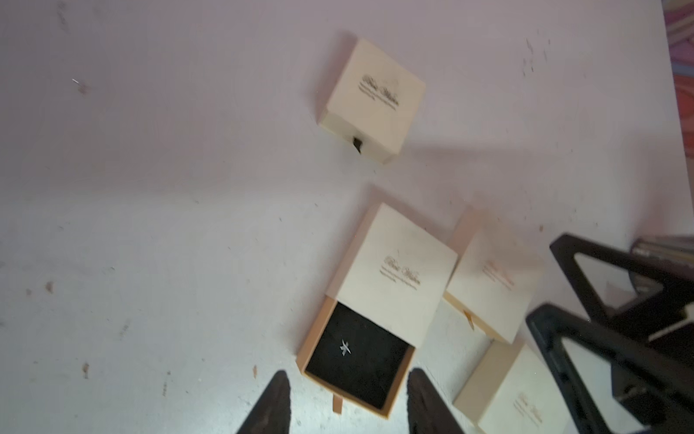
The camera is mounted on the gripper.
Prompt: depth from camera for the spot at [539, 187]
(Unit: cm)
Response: Looks like 36.7 cm.

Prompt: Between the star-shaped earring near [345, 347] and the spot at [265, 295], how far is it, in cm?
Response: Straight line: 8.2 cm.

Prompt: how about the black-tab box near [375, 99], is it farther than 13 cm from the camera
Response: yep

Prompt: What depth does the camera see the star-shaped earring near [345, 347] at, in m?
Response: I'd estimate 0.252 m.

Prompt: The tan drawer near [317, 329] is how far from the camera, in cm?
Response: Estimated at 24.7 cm.

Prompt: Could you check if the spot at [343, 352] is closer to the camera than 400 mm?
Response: yep

